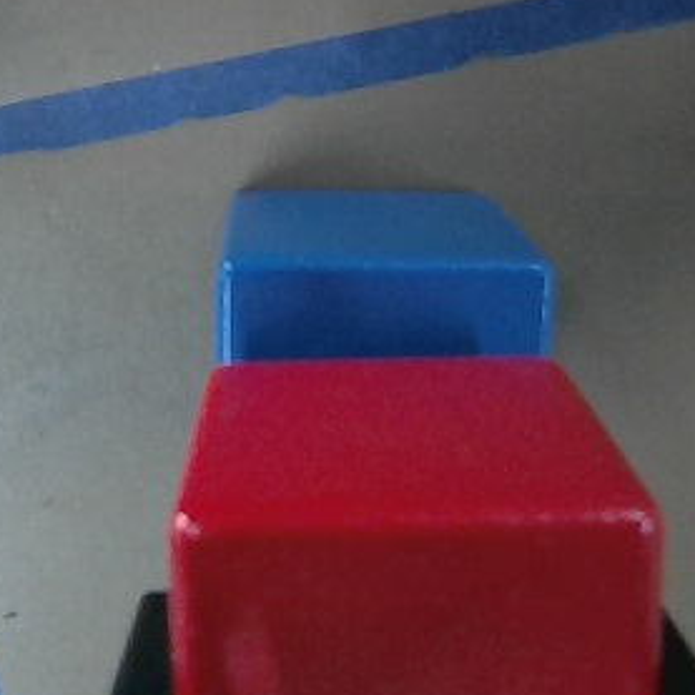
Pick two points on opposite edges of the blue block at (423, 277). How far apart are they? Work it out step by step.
True size ≈ 4.8 cm
Edge pixels: (219, 277), (553, 277)
Apparent size = 553 - 219 = 334 px
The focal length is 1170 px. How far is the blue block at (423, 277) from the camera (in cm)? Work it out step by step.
Depth = focal length · true size / apparent size = 1170 · 4.8 / 334 = 16.8 cm
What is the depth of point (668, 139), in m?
0.215
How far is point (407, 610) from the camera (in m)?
0.126
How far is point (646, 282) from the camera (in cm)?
22.2
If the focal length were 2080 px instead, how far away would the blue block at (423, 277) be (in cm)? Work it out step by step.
Depth = focal length · true size / apparent size = 2080 · 4.8 / 334 = 29.9 cm
